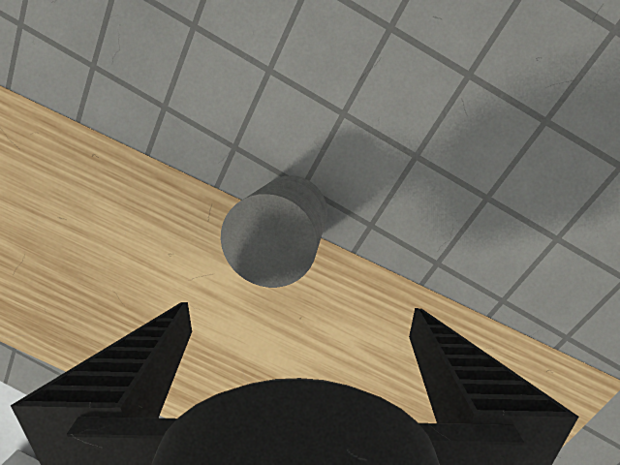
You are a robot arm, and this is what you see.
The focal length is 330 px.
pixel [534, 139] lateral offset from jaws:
right: 14 cm
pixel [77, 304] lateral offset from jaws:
left: 19 cm
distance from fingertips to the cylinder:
4 cm
